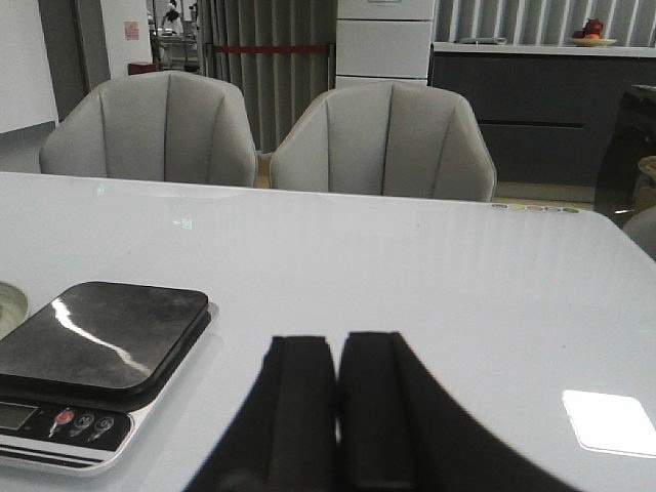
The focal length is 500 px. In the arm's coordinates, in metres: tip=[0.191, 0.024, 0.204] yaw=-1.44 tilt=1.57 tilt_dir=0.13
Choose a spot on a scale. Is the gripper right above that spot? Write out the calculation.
Scale: at (87, 368)
Going straight down, the gripper lands at: (337, 372)
Offset right in the image ~ -0.179 m
Offset up in the image ~ 0.212 m
Image right, in the arm's axes = (cos(yaw), sin(yaw)) = (cos(-1.44), sin(-1.44)) = (0.130, -0.991)
Image up, in the arm's axes = (-sin(yaw), cos(yaw)) = (0.991, 0.130)
Move = offset right * image right + offset up * image up = -0.179 * (0.130, -0.991) + 0.212 * (0.991, 0.130) = (0.187, 0.205) m
Target = tip + move = (0.191, 0.024) + (0.187, 0.205) = (0.378, 0.229) m
Length of the move = sqrt(0.187**2 + 0.205**2) = 0.277 m
Lined up (within 0.02 m)? 0.277 >= 0.02, so no
